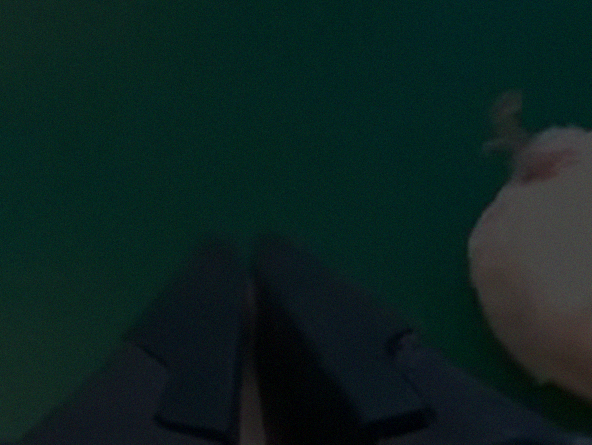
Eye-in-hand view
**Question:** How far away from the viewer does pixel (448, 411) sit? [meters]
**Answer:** 0.066 m.

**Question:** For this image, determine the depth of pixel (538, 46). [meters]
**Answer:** 0.193 m.

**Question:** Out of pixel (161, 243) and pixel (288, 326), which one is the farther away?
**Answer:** Pixel (161, 243).

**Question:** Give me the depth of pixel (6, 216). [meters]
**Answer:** 0.150 m.

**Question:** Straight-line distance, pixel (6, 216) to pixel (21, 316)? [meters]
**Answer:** 0.020 m.

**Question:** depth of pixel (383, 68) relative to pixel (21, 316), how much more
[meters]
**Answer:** 0.038 m.

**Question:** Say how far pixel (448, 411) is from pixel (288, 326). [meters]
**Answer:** 0.021 m.

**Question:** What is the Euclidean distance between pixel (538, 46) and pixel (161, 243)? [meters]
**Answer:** 0.100 m.

